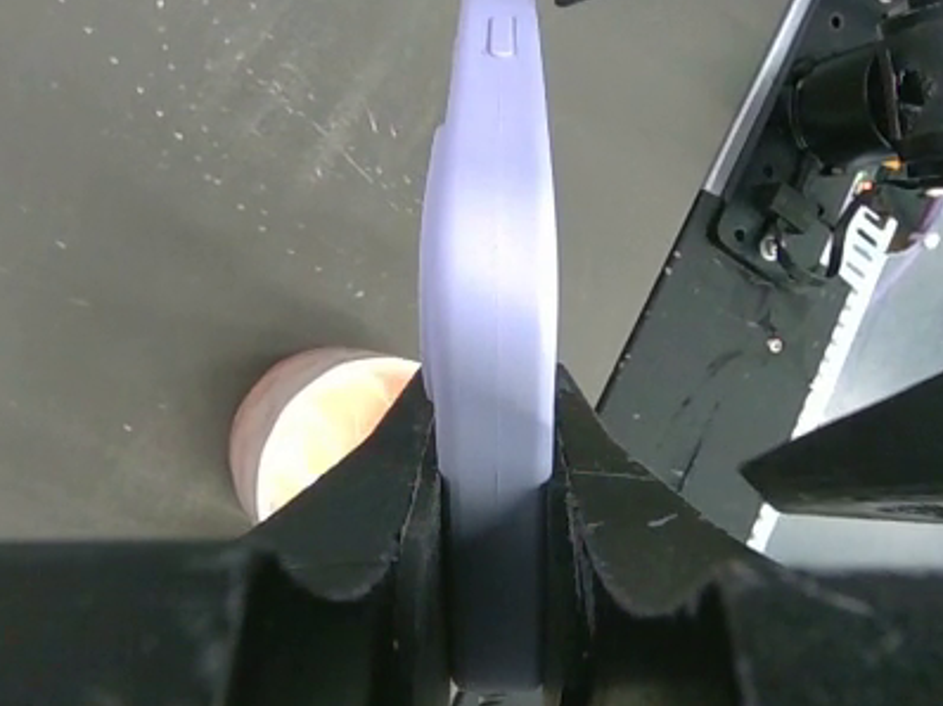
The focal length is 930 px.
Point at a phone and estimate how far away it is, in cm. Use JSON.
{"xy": [496, 230], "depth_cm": 8.8}
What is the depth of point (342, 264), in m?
0.414
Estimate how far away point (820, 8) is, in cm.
52.0
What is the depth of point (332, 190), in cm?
41.3
